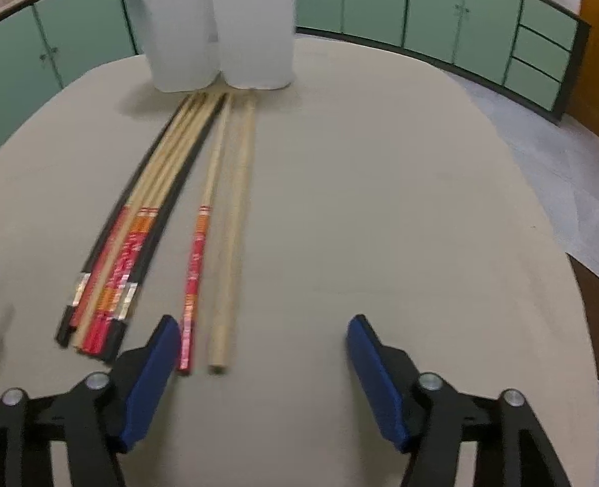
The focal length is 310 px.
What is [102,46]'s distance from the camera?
3.376ft

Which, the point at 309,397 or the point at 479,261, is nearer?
the point at 309,397

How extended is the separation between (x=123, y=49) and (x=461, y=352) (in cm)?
170.6

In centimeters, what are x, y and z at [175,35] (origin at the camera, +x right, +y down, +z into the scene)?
(-10.3, -18.5, 21.3)

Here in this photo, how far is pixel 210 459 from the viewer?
9.4cm

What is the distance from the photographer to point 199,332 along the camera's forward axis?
126 mm

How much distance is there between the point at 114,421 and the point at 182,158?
174 millimetres

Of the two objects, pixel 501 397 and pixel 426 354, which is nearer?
pixel 501 397

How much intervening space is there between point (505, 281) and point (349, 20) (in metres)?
2.324

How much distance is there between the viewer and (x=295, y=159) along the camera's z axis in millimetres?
197

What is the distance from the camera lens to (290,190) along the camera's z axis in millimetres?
179

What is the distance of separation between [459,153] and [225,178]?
175mm

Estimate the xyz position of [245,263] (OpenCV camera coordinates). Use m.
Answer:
(-0.026, 0.010, 0.148)

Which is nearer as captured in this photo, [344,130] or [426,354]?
[426,354]

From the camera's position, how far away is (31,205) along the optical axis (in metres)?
0.174

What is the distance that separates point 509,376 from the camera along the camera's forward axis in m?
0.112

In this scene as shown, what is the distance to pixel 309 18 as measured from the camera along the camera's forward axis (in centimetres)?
194.1
